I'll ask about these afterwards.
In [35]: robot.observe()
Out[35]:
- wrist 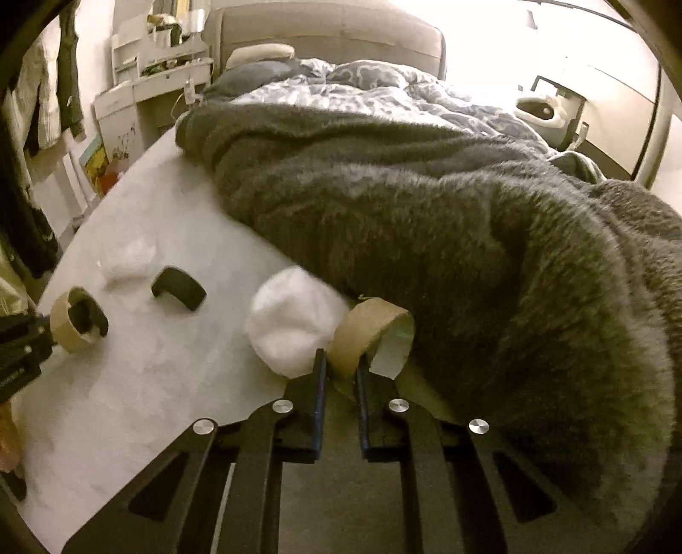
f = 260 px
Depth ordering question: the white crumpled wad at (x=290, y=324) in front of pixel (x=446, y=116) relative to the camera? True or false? True
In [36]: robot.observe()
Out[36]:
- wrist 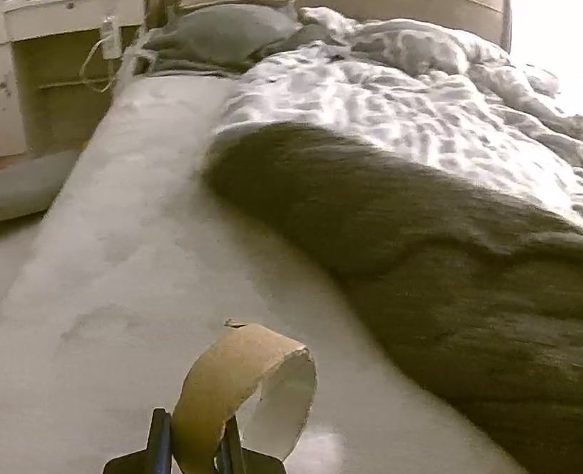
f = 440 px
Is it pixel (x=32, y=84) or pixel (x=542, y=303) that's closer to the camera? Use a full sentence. Of pixel (x=32, y=84) and pixel (x=542, y=303), the one in front from the camera's view is pixel (x=542, y=303).
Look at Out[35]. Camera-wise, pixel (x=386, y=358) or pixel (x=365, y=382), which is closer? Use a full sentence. Of the two, pixel (x=386, y=358) and pixel (x=365, y=382), the one nearest the camera is pixel (x=365, y=382).
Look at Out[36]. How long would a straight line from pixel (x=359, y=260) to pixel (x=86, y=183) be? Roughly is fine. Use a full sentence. In the real scene, pixel (x=359, y=260) and pixel (x=86, y=183) are separated by 33 centimetres, point to point.
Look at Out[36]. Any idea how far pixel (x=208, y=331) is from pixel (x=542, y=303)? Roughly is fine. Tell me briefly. The straight-line distance between pixel (x=208, y=331) and pixel (x=542, y=303) is 24 centimetres.
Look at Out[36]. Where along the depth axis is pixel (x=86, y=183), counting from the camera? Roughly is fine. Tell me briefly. The scene depth at pixel (x=86, y=183) is 46 centimetres.
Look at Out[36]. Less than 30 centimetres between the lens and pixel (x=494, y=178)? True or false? False
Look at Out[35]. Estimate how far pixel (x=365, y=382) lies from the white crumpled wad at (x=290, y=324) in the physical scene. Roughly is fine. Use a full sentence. The 3D distance between the white crumpled wad at (x=290, y=324) and pixel (x=365, y=382) comes to 5 centimetres.
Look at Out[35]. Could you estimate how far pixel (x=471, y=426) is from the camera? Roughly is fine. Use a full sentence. Seen from the camera, pixel (x=471, y=426) lies at a depth of 6 centimetres.
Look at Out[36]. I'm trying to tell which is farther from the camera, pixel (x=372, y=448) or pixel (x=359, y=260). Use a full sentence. Of the two, pixel (x=372, y=448) and pixel (x=359, y=260), the farther is pixel (x=359, y=260).
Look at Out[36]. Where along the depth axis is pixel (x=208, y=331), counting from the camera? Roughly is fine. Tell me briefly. The distance from the camera to pixel (x=208, y=331) is 28 centimetres.
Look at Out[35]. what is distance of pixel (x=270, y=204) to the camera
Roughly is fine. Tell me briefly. The range from the camera to pixel (x=270, y=204) is 20 centimetres.
